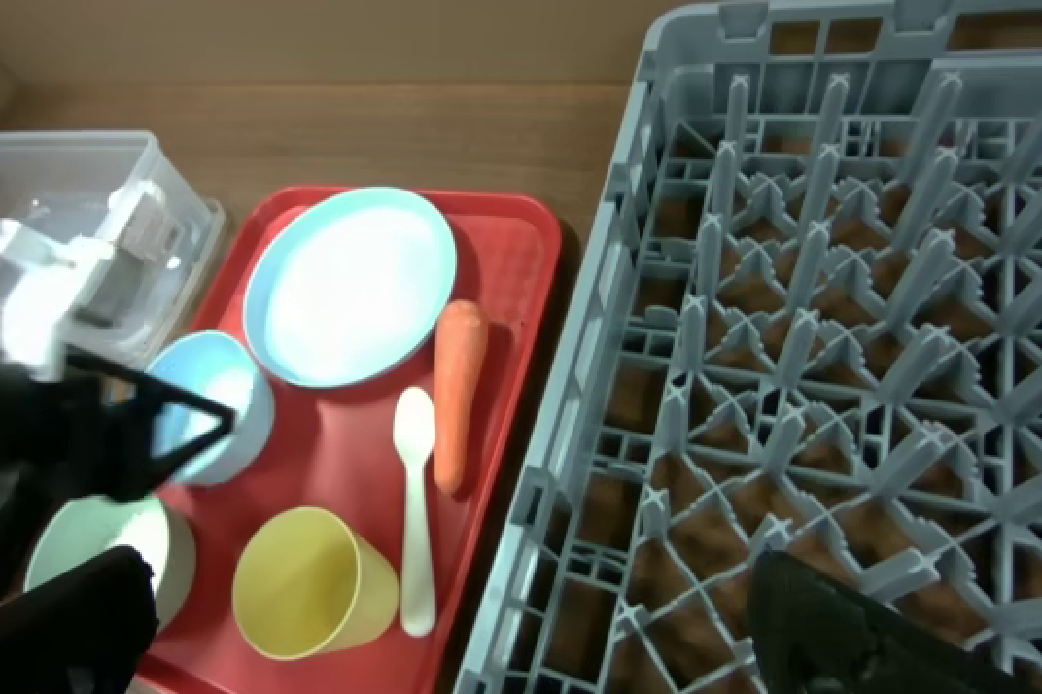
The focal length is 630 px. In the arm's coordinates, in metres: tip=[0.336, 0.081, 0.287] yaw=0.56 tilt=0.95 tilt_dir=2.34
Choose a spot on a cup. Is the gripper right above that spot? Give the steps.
Cup: at (313, 591)
Going straight down, the gripper lands at: (600, 657)
Offset right in the image ≈ -0.161 m
Offset up in the image ≈ 0.036 m
Image right, in the arm's axes = (cos(yaw), sin(yaw)) = (cos(0.56), sin(0.56)) = (0.847, 0.531)
Image up, in the arm's axes = (-sin(yaw), cos(yaw)) = (-0.531, 0.847)
Move = offset right * image right + offset up * image up = -0.161 * (0.847, 0.531) + 0.036 * (-0.531, 0.847) = (-0.155, -0.055) m
Target = tip + move = (0.336, 0.081) + (-0.155, -0.055) = (0.181, 0.026) m
Length of the move = sqrt((-0.155)^2 + (-0.055)^2) = 0.164 m
Lined up (within 0.02 m)? 0.164 >= 0.02, so no
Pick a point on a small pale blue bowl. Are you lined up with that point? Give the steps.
Small pale blue bowl: at (207, 362)
Going straight down, the gripper lands at: (600, 657)
Offset right in the image ≈ -0.282 m
Offset up in the image ≈ 0.212 m
Image right, in the arm's axes = (cos(yaw), sin(yaw)) = (cos(0.56), sin(0.56)) = (0.847, 0.531)
Image up, in the arm's axes = (-sin(yaw), cos(yaw)) = (-0.531, 0.847)
Move = offset right * image right + offset up * image up = -0.282 * (0.847, 0.531) + 0.212 * (-0.531, 0.847) = (-0.351, 0.030) m
Target = tip + move = (0.336, 0.081) + (-0.351, 0.030) = (-0.015, 0.111) m
Length of the move = sqrt((-0.351)^2 + 0.030^2) = 0.352 m
Lined up (within 0.02 m)? 0.352 >= 0.02, so no
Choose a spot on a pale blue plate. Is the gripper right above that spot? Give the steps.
Pale blue plate: at (352, 275)
Going straight down, the gripper lands at: (600, 657)
Offset right in the image ≈ -0.171 m
Offset up in the image ≈ 0.288 m
Image right, in the arm's axes = (cos(yaw), sin(yaw)) = (cos(0.56), sin(0.56)) = (0.847, 0.531)
Image up, in the arm's axes = (-sin(yaw), cos(yaw)) = (-0.531, 0.847)
Move = offset right * image right + offset up * image up = -0.171 * (0.847, 0.531) + 0.288 * (-0.531, 0.847) = (-0.298, 0.153) m
Target = tip + move = (0.336, 0.081) + (-0.298, 0.153) = (0.038, 0.234) m
Length of the move = sqrt((-0.298)^2 + 0.153^2) = 0.335 m
Lined up (within 0.02 m)? 0.335 >= 0.02, so no
